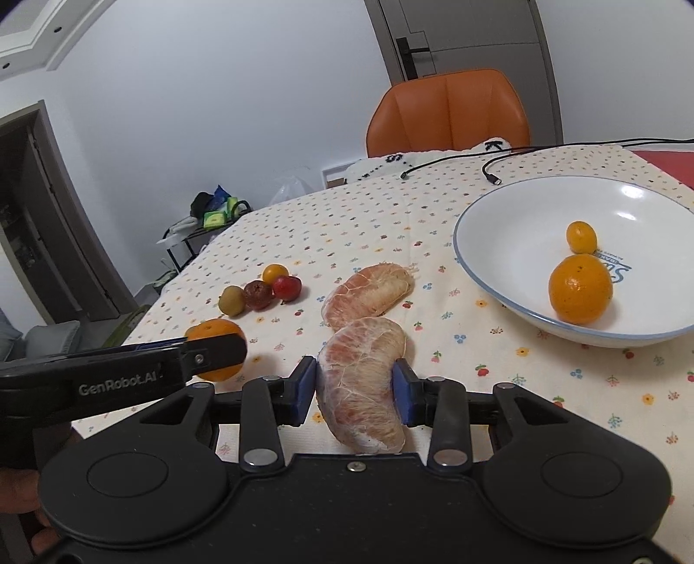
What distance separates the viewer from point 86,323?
2.524 meters

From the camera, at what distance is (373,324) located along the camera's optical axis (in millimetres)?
156

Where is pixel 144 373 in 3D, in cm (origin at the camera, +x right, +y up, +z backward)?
(-8.6, -3.5, -10.8)

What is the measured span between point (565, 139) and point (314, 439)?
1.885 m

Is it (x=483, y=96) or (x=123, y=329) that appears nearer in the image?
(x=483, y=96)

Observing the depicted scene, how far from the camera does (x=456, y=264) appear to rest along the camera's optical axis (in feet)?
0.819

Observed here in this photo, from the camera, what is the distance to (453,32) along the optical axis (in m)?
1.197

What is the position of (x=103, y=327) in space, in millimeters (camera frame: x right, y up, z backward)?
(-2337, -365, -2292)

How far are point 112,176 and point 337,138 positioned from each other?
69.98 inches

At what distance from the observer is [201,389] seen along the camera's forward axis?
8.6 cm

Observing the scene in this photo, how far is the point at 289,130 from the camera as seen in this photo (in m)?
1.627

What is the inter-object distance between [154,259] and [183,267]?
49.5 cm

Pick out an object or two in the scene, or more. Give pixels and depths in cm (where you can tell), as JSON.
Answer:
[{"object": "white bowl", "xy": [520, 225], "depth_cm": 24.1}, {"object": "peeled pomelo segment", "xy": [364, 382], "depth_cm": 12.5}, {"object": "orange", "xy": [212, 329]}]

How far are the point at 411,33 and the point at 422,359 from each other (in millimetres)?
1694

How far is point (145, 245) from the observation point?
2189 mm

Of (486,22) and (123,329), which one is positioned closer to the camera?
(486,22)

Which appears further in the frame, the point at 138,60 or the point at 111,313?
the point at 111,313

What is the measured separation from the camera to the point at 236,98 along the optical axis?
1528mm
